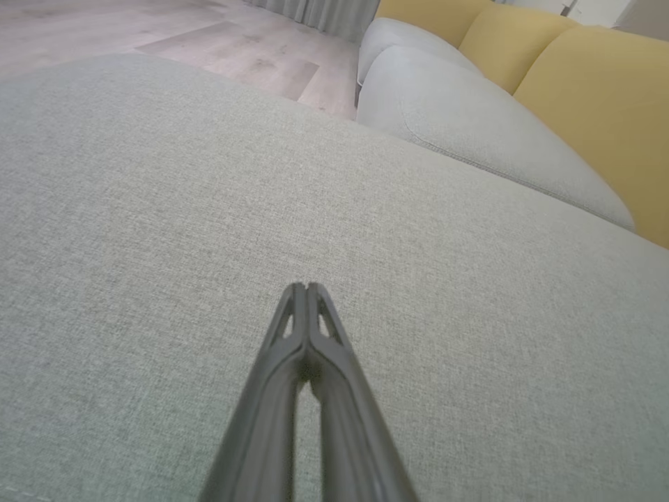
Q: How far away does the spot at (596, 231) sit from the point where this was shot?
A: 16.6 in
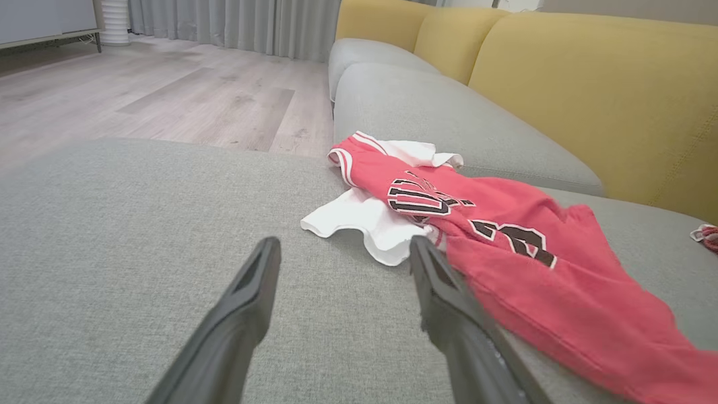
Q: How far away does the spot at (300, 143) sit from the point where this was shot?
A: 58.1 in
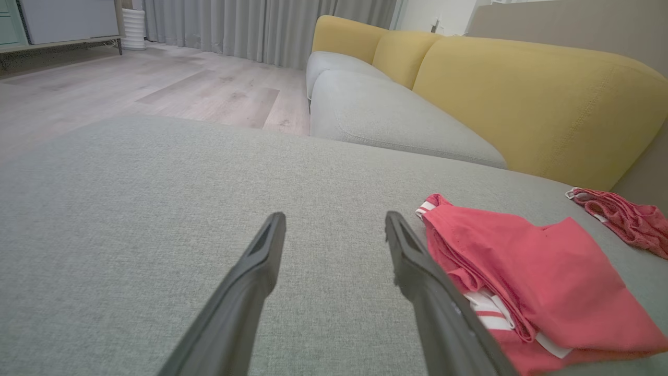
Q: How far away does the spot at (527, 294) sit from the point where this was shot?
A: 7.6 in
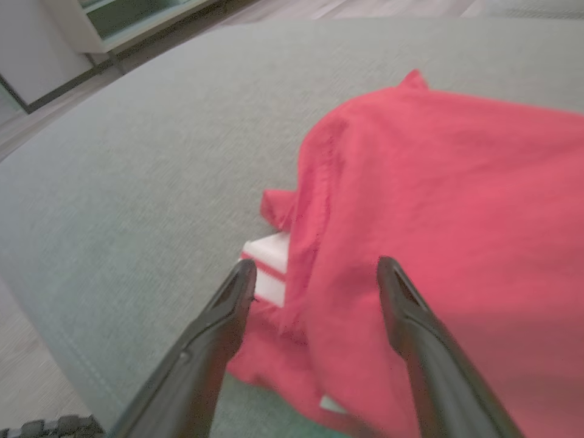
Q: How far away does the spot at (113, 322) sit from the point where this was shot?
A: 6.8 in
